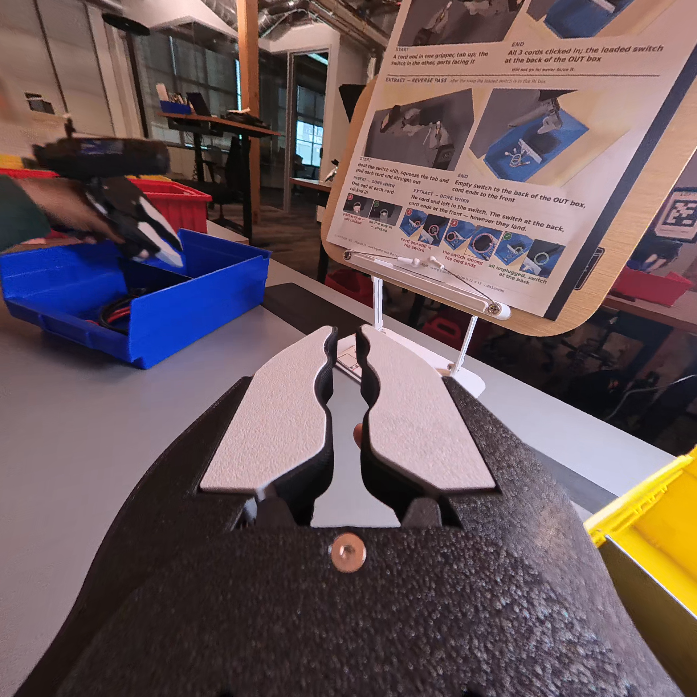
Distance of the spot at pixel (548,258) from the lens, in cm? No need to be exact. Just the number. 28
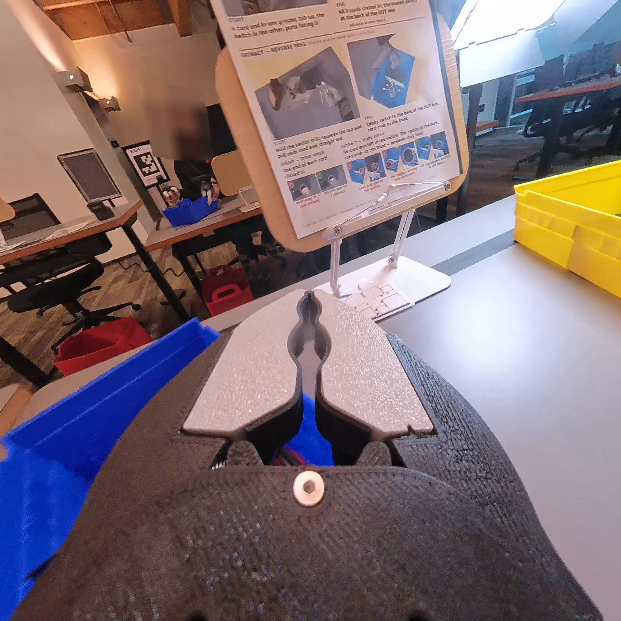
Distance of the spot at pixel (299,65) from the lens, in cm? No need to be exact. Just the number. 30
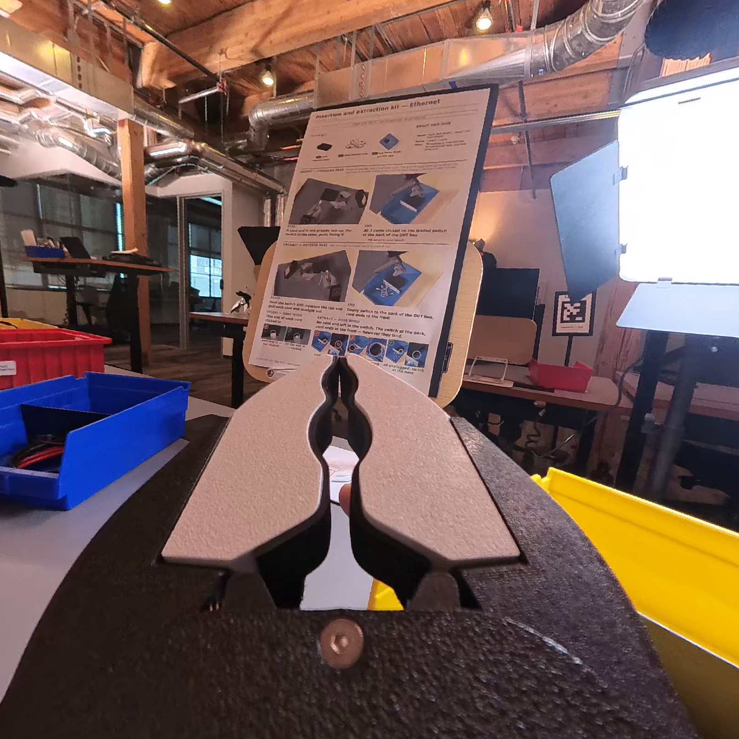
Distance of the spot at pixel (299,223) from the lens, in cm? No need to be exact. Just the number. 59
